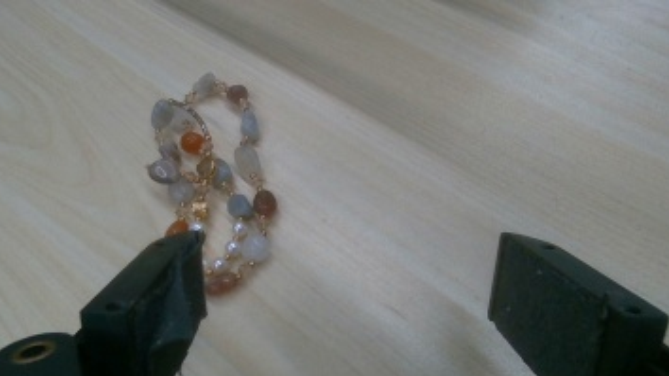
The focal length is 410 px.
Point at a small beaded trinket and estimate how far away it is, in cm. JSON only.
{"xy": [178, 123], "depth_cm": 16.2}
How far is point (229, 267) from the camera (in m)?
0.133
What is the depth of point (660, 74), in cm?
14.9
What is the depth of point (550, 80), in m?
0.153
